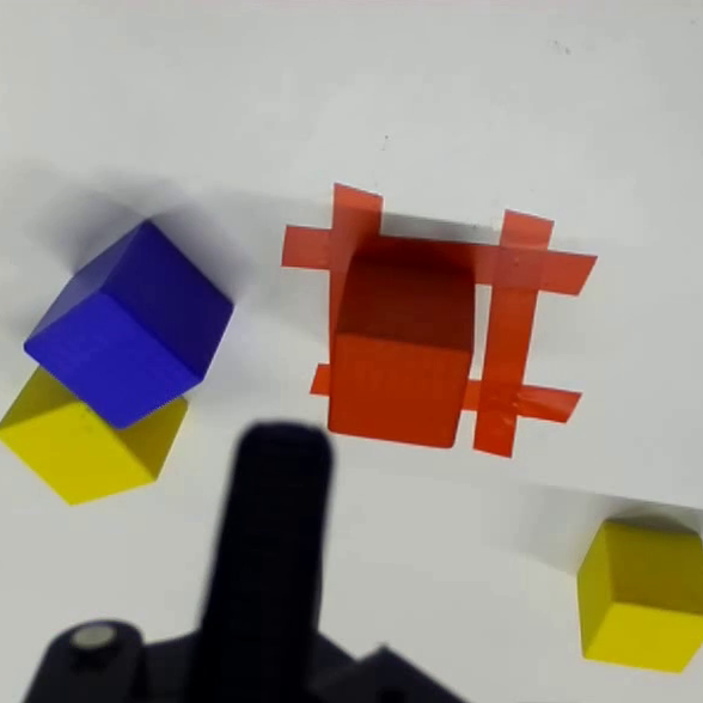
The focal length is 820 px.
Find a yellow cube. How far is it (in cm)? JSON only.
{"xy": [647, 594], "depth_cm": 37.7}
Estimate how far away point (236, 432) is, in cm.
39.2
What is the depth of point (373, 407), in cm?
29.9
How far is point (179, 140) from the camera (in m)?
0.294
